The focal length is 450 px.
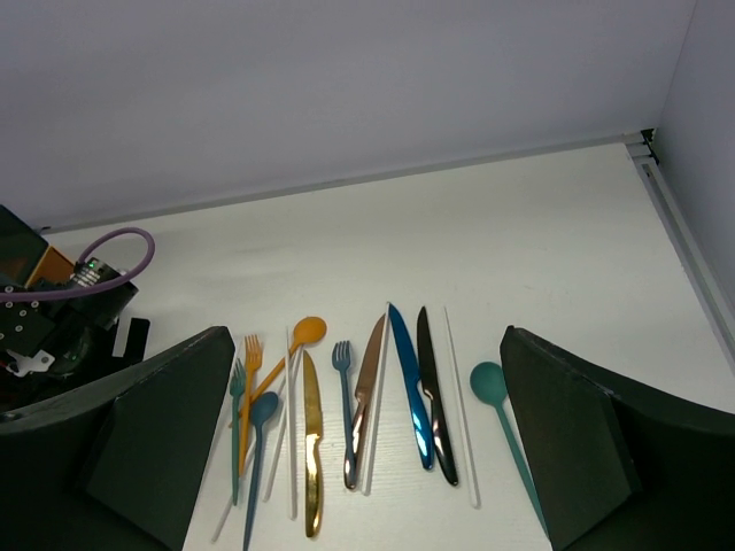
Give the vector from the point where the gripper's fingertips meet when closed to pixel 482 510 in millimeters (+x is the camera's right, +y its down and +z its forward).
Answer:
(115, 207, 284)

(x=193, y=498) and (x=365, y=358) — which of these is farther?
(x=365, y=358)

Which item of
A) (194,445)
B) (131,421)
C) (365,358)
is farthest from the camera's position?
(365,358)

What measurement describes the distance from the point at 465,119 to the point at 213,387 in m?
0.645

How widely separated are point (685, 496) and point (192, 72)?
2.374ft

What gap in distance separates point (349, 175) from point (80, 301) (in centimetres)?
47.9

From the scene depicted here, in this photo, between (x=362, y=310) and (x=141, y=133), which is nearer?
(x=362, y=310)

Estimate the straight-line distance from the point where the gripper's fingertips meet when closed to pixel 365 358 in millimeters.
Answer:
418

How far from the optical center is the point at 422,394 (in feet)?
1.696

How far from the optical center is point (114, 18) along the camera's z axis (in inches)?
23.12

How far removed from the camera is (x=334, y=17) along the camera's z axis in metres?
0.575

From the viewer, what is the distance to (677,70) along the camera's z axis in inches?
23.51

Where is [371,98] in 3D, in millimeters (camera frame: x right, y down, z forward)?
(12, -258, 664)

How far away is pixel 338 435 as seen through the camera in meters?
0.512

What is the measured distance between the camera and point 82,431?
0.239 feet

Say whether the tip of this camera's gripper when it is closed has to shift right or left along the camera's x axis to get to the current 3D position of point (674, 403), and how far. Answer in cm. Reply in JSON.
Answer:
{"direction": "right", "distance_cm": 5.7}

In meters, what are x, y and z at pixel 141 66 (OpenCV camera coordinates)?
(-0.316, -0.297, 0.639)

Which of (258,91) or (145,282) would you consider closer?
(258,91)

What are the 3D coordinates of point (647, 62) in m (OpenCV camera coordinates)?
(0.381, -0.284, 0.600)

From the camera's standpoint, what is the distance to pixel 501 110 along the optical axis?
669mm

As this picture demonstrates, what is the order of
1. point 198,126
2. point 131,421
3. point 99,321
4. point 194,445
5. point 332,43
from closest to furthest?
point 131,421 → point 194,445 → point 99,321 → point 332,43 → point 198,126

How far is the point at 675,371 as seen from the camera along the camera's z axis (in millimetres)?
464

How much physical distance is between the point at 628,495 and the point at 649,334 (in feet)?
1.636

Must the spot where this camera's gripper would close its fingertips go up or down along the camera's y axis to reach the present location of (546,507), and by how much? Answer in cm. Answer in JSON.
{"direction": "down", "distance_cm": 3.8}

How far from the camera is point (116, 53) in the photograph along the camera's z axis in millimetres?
625

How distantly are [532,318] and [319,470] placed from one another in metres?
0.300

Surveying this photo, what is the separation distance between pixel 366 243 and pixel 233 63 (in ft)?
1.037
